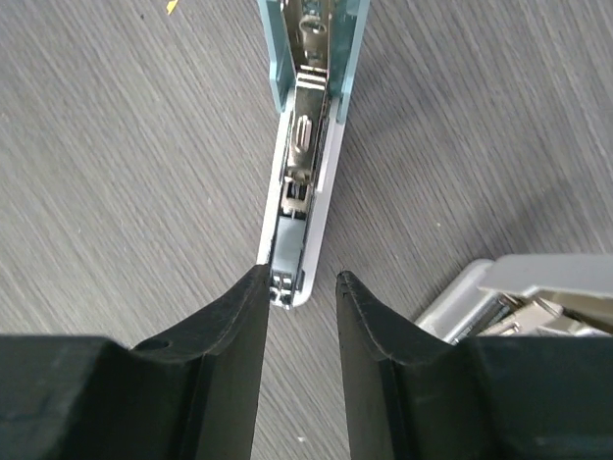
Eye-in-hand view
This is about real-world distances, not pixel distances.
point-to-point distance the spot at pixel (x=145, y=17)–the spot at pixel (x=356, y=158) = 12 centimeters
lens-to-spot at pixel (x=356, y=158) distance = 18 centimeters
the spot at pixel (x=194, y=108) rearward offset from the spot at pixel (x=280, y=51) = 6 centimeters
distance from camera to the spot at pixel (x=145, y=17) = 18 centimeters
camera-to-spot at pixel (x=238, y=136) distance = 19 centimeters
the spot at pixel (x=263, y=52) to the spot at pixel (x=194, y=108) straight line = 4 centimeters
